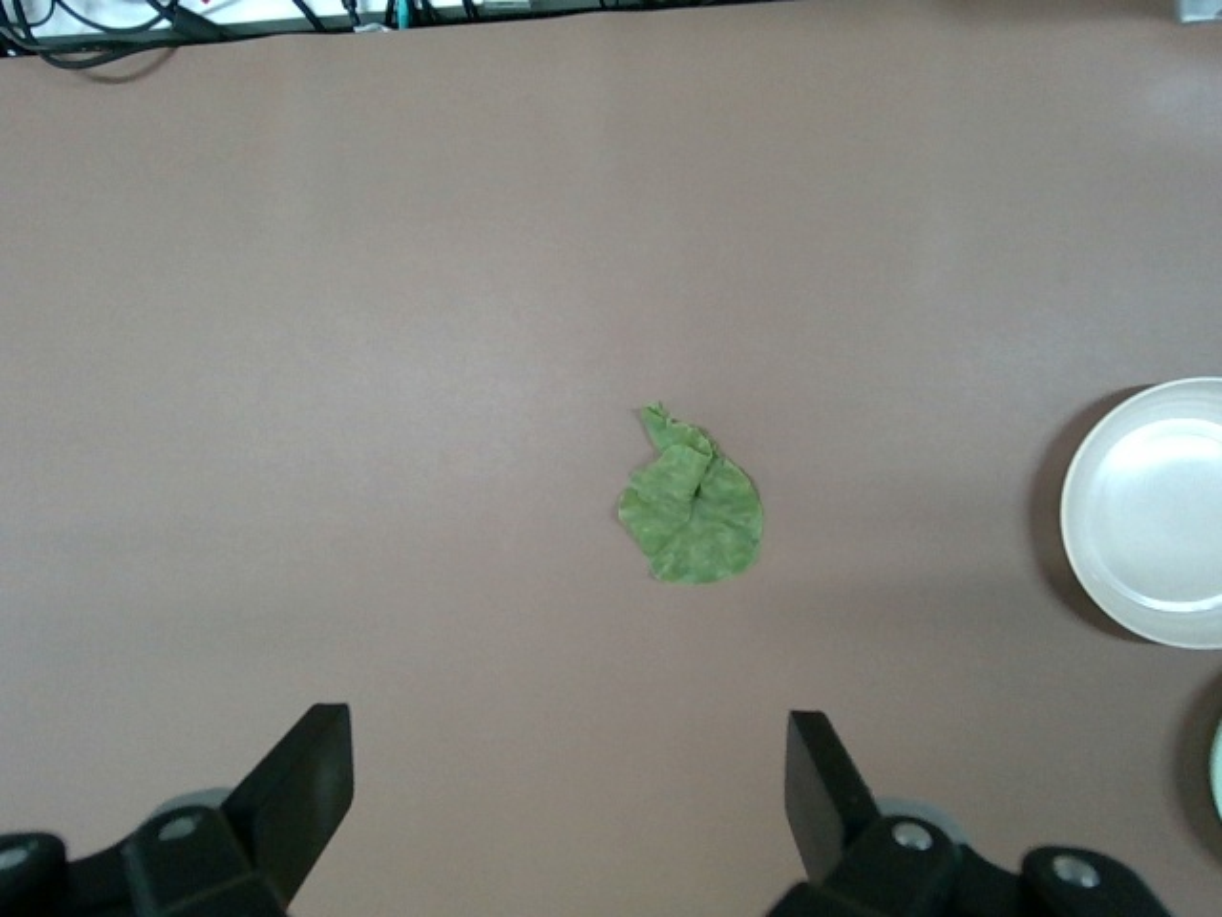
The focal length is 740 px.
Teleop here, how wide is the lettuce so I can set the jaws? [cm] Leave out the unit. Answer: 10.9
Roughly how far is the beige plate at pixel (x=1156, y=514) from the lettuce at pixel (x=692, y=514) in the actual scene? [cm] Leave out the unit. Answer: 34.7
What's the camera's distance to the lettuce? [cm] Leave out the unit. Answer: 58.4
